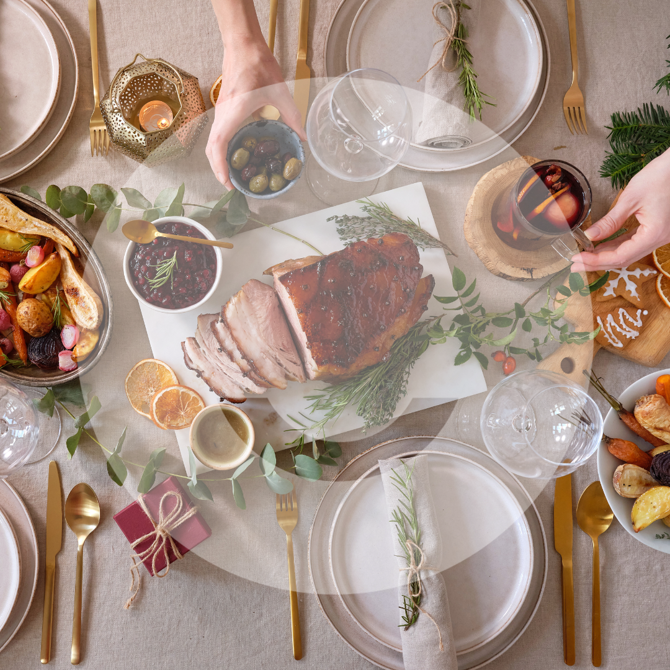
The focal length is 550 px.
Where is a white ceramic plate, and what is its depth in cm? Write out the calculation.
Location: (464, 562)
Endpoints: (332, 557), (530, 549)
Apparent span = √((530 − 332)² + (557 − 549)²) = 198 px
True span ≈ 21.9 cm
Distance from the camera = focal length × true span / apparent span = 550 × 21.9 / 198 = 60.8 cm
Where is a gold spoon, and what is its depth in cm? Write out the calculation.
Location: (81, 528)
Endpoints: (74, 664), (84, 484)
Apparent span = √((84 − 74)² + (664 − 484)²) = 180 px
True span ≈ 20.9 cm
Distance from the camera = focal length × true span / apparent span = 550 × 20.9 / 180 = 63.9 cm
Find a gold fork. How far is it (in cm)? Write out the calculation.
Location: (287, 528)
Endpoints: (286, 495), (298, 660)
Apparent span = √((298 − 286)² + (660 − 495)²) = 165 px
True span ≈ 18.7 cm
Distance from the camera = focal length × true span / apparent span = 550 × 18.7 / 165 = 62.3 cm
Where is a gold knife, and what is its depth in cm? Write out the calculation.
Location: (50, 555)
Endpoints: (44, 662), (54, 461)
Apparent span = √((54 − 44)² + (662 − 461)²) = 201 px
True span ≈ 23.2 cm
Distance from the camera = focal length × true span / apparent span = 550 × 23.2 / 201 = 63.5 cm
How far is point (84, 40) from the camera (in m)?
0.66
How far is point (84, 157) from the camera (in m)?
0.65
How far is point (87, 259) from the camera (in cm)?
60.9
